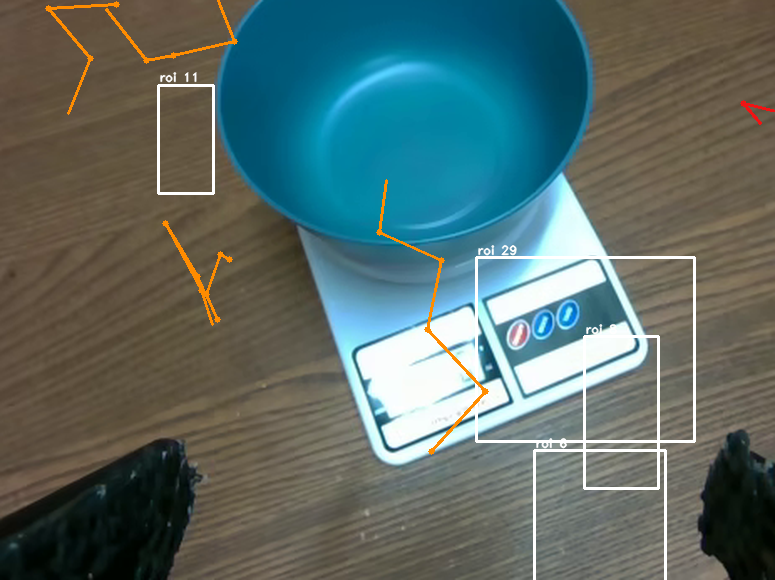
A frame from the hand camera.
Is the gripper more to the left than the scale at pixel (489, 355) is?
Yes

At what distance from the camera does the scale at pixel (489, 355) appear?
11.1 in

